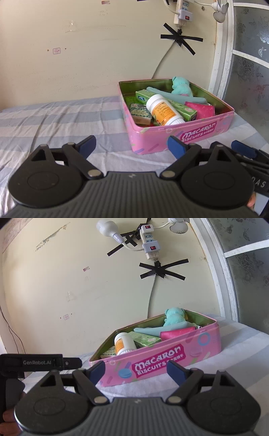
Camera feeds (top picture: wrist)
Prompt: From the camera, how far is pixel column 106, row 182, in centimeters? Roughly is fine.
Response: 5 cm

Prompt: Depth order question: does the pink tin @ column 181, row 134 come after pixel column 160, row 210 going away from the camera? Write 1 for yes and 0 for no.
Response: 1

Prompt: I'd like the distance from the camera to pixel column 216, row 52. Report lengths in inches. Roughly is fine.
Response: 20 in

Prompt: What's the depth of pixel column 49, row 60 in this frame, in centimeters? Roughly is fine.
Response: 40 cm

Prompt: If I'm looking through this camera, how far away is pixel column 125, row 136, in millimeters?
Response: 304 mm

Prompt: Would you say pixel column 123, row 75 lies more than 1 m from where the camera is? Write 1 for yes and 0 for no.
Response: 0

